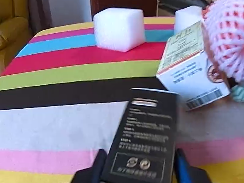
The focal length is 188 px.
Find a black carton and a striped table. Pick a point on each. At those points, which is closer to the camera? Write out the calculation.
Black carton: pixel (142, 148), depth ≈ 11.0 cm
Striped table: pixel (20, 126), depth ≈ 17.7 cm
Compare the depths: 11.0 < 17.7
Closer to the camera: black carton
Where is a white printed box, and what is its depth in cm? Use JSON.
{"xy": [190, 72], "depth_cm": 15.3}
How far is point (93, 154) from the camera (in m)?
0.155
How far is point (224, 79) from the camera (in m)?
0.153
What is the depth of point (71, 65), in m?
0.268
